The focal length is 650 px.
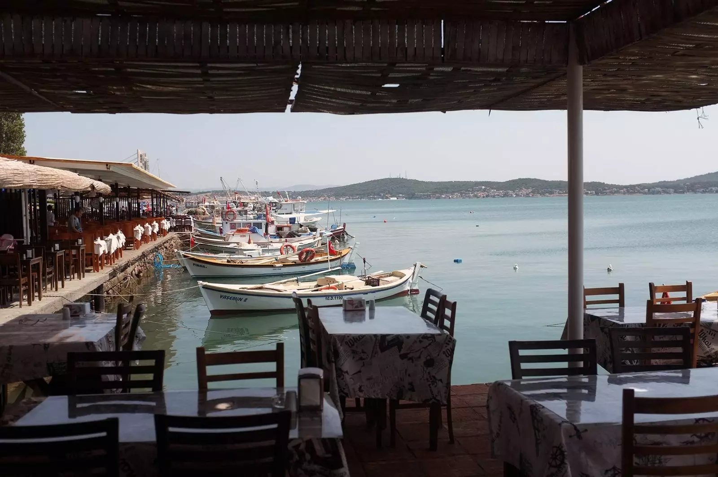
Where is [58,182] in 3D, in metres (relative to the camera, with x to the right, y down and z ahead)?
(-4.64, -0.87, 9.95)

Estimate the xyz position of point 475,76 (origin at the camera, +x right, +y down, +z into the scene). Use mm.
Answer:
(845, -1175, 4680)

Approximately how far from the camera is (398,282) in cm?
1669

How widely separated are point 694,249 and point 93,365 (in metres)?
41.8

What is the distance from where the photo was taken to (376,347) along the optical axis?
4316 millimetres

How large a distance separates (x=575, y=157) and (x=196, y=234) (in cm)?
3314

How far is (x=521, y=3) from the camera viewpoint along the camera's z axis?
389cm

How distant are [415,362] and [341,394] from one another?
53 cm

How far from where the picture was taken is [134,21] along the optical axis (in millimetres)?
3908

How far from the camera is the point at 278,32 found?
4.05 meters

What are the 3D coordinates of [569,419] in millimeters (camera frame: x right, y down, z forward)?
(833, 716, 2555)

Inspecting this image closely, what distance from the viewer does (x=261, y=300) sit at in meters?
15.6

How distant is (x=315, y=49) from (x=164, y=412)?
2.41m

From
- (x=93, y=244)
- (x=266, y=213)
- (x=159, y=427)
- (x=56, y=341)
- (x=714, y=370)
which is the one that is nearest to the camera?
(x=159, y=427)

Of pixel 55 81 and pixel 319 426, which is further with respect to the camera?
pixel 55 81

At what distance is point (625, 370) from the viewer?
12.4 feet

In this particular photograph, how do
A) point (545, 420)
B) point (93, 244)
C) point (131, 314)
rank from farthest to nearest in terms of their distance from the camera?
point (93, 244) → point (131, 314) → point (545, 420)

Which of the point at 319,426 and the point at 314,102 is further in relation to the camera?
the point at 314,102

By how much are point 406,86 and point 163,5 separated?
6.14ft

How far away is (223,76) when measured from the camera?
4.38 metres

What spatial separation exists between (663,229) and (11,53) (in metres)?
59.5

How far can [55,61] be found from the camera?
392 cm

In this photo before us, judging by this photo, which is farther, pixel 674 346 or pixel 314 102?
pixel 314 102
